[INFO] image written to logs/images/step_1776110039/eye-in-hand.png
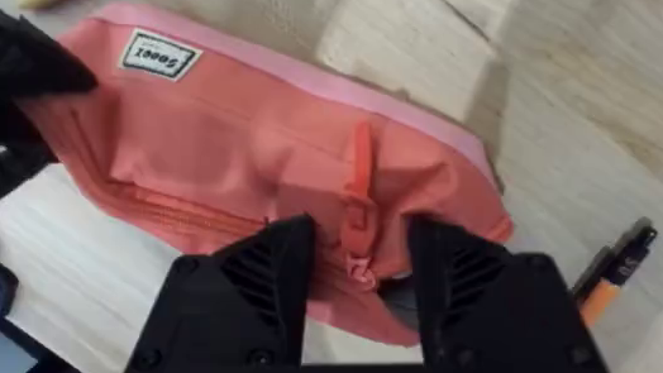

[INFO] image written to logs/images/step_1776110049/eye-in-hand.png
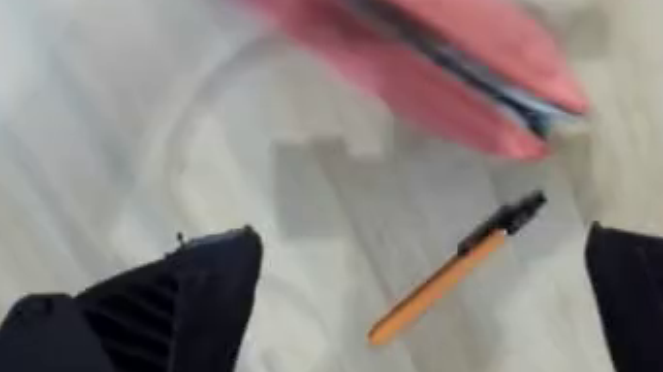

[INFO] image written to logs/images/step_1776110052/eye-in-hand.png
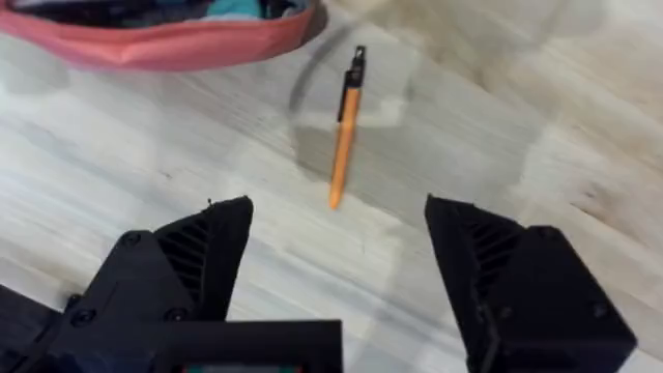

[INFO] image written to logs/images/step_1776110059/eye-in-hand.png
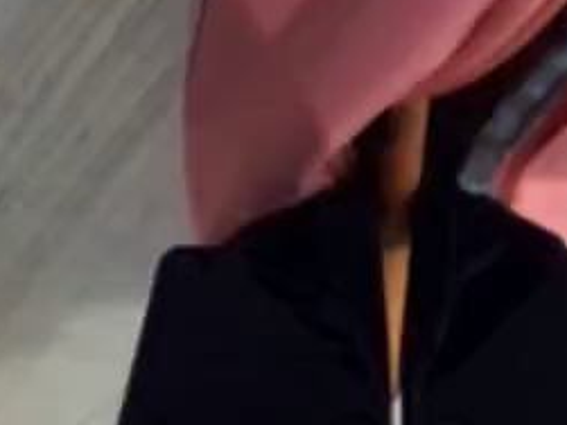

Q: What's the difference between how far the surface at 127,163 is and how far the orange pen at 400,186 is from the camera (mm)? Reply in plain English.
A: The front-to-back separation from the orange pen at 400,186 back to the surface at 127,163 is 60 mm.
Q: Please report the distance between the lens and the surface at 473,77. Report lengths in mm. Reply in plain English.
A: The surface at 473,77 appears at a camera distance of 153 mm.
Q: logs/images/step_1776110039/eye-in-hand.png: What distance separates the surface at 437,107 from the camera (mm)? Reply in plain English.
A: The surface at 437,107 has a depth from the camera of 221 mm.
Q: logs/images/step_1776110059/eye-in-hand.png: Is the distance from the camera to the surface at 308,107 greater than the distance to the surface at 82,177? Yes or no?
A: no
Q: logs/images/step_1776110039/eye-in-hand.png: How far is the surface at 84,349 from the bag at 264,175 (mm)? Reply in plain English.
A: The surface at 84,349 and the bag at 264,175 are 323 mm apart.
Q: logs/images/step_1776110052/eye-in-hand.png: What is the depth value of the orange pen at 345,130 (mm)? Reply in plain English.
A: From where the picture was taken, the orange pen at 345,130 is about 322 mm away.
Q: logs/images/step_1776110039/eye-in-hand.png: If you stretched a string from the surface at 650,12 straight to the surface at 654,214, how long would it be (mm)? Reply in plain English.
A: The Euclidean distance from the surface at 650,12 to the surface at 654,214 measures 92 mm.
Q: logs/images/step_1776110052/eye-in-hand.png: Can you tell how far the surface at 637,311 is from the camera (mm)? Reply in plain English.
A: Looking through the camera, the surface at 637,311 is about 367 mm away.
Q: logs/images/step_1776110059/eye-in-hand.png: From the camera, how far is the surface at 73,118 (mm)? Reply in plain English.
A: The depth of the surface at 73,118 is 228 mm.
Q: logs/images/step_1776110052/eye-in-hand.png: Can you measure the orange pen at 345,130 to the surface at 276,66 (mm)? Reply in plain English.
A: Taking depth into account, the orange pen at 345,130 and the surface at 276,66 are 79 mm apart.
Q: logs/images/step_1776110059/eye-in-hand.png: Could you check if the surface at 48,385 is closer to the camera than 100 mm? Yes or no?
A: no
